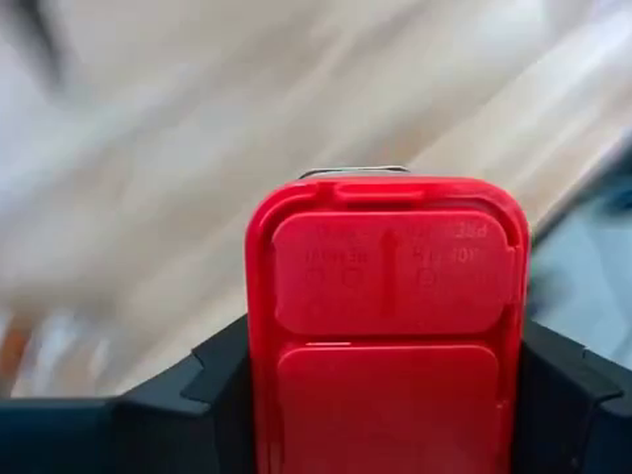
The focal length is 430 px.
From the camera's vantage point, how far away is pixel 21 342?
242 mm

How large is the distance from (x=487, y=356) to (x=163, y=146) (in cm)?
23.8

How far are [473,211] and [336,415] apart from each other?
42mm

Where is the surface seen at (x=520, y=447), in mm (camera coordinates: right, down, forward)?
(37, 38, 76)

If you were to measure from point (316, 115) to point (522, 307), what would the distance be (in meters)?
0.25

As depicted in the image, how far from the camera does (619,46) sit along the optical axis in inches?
16.89

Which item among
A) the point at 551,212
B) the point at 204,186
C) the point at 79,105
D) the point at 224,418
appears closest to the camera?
the point at 224,418

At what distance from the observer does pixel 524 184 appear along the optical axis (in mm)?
392

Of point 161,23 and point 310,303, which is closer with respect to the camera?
point 310,303

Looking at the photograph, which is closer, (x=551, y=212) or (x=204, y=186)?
(x=204, y=186)

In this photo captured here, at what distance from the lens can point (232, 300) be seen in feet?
0.95

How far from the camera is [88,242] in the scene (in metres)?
0.25

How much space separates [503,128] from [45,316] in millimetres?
374

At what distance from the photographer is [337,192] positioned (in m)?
0.07

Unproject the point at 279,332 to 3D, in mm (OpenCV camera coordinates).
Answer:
(-6, 16, 73)

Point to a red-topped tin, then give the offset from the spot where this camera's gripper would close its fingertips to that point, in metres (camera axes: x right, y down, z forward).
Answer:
[386,323], offset (-0.002, -0.006, -0.038)

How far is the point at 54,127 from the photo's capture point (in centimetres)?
23.8

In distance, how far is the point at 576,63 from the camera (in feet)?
1.33
